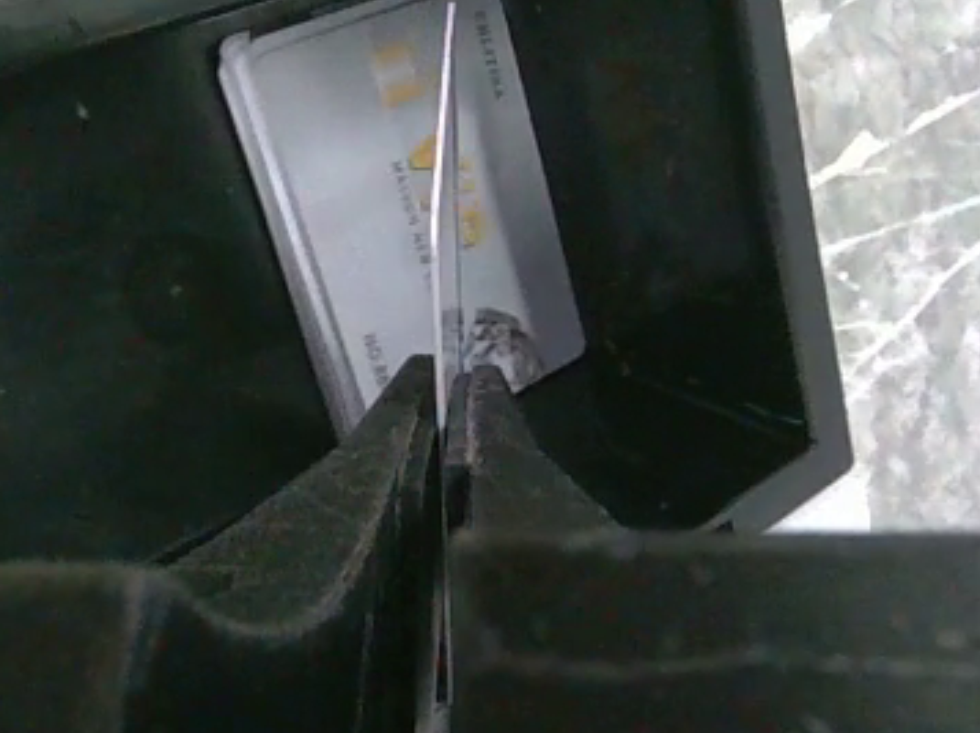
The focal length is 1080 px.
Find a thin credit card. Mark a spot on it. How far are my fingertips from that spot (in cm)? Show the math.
Where the fingertips would meet: at (473, 369), depth ≈ 14.9 cm
Thin credit card: at (330, 97), depth ≈ 20.3 cm
Forward = object depth - fingertip depth = 20.3 - 14.9 = 5.4 cm
Right of the fingertips ≈ -2.8 cm
Down from the fingertips ≈ -4.5 cm
Total distance = sqrt(forward^2 + right^2 + down^2) = sqrt(5.4^2 + (-2.8)^2 + (-4.5)^2) = 7.6 cm
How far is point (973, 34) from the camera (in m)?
0.32
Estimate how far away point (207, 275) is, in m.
0.21
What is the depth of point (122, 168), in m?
0.19
